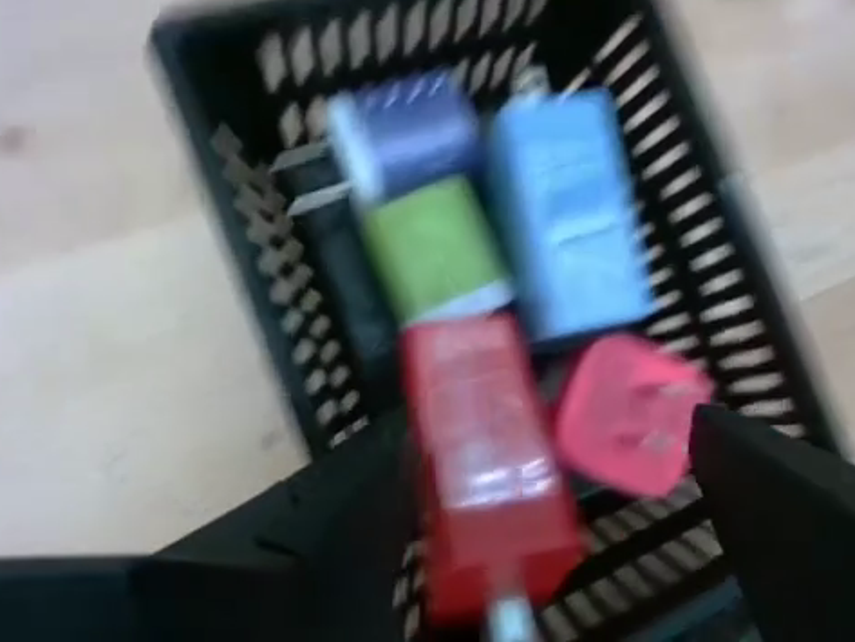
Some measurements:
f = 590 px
Operator: Looking at this photo, which side of the green block at pixel (427,232) holds the blue block at pixel (559,178), right or left? Format: JSON
Robot: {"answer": "right"}
Operator: Of the green block at pixel (427,232) or the blue block at pixel (559,178), which would a right-moving sweep hit last? Format: JSON
Robot: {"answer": "the blue block"}
